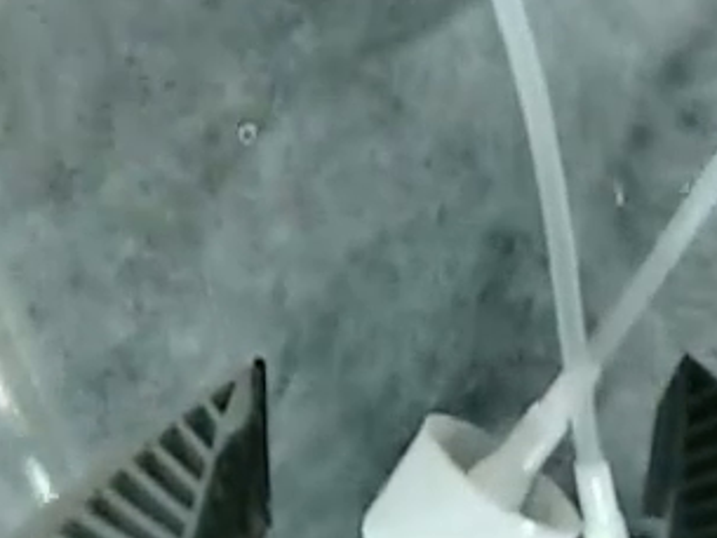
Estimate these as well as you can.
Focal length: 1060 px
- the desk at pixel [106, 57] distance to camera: 6.2 inches
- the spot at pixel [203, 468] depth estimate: 4.4 inches
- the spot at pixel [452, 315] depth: 6.0 inches
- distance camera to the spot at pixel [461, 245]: 6.0 inches
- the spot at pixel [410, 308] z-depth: 6.0 inches
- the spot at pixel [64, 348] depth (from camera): 6.3 inches
